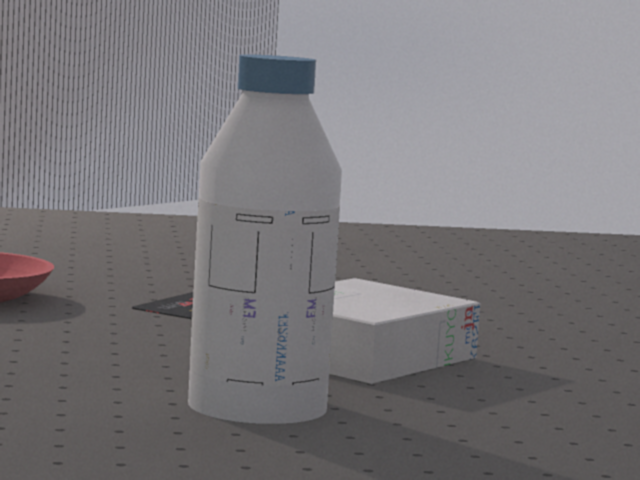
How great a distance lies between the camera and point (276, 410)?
67.3 centimetres

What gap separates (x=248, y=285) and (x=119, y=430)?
0.239 ft

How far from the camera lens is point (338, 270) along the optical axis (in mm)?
1032

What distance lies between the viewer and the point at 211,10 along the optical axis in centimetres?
600.3

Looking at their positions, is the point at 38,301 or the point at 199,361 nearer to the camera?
the point at 199,361

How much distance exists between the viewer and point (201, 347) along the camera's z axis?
0.680 meters

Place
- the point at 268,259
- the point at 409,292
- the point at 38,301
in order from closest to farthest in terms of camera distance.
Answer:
the point at 268,259 < the point at 409,292 < the point at 38,301

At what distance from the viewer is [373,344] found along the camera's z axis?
0.744 metres

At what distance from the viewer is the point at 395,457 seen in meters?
0.637

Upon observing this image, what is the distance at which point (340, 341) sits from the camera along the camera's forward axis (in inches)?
29.71

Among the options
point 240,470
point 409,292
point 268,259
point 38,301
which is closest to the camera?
point 240,470

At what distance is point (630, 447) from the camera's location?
671 millimetres

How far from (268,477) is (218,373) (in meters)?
0.081

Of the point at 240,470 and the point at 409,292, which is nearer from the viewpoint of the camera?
the point at 240,470

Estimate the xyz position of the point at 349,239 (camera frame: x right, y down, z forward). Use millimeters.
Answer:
(20, 0, 1156)

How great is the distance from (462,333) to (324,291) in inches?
5.45

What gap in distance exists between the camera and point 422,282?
3.310 feet

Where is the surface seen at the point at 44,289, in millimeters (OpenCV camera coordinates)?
(-144, 26, 916)

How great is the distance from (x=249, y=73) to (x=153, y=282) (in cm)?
30.6

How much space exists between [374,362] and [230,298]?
102 millimetres

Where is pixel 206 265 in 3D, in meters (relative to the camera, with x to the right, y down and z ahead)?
(-0.044, 0.010, 0.674)

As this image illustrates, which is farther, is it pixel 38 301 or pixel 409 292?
pixel 38 301

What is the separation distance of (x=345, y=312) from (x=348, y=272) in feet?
0.871
